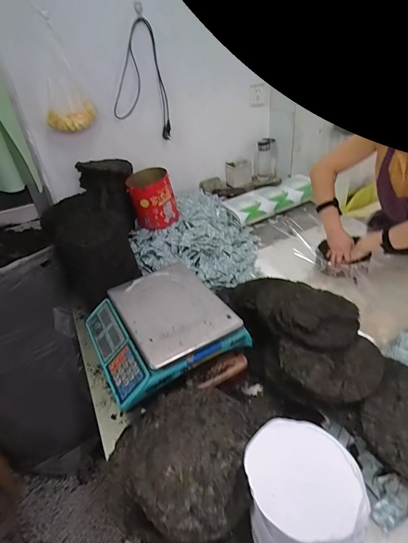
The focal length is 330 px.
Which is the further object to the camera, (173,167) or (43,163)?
(173,167)

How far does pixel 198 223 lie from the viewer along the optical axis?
1223mm

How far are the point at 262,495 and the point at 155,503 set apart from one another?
0.515 ft

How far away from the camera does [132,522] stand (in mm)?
459

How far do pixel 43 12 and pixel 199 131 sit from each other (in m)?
0.685

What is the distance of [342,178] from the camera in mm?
1818

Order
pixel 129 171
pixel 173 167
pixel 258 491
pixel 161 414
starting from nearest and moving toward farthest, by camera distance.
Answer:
pixel 258 491 < pixel 161 414 < pixel 129 171 < pixel 173 167

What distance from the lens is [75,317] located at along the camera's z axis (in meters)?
1.039

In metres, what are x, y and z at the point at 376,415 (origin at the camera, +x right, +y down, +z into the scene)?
(0.323, 0.271, 0.620)

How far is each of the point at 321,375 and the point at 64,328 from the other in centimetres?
85.4

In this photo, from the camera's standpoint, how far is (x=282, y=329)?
0.758m

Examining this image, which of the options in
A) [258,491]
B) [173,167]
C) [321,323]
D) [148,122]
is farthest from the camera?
[173,167]

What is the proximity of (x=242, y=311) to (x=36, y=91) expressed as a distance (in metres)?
0.978

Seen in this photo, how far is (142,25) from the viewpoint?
1.217m

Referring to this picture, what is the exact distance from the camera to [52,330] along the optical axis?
112.4 centimetres

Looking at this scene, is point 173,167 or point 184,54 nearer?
point 184,54

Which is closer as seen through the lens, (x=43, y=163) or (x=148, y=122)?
(x=43, y=163)

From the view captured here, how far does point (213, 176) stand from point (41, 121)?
31.10 inches

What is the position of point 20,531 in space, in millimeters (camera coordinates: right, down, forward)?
(-641, 908, 1152)

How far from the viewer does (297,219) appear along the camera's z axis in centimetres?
144.3

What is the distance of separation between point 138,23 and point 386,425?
4.767 feet

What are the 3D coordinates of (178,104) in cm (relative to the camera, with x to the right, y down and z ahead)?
(-10.9, -70.0, 138.7)

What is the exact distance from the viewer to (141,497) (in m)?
0.463
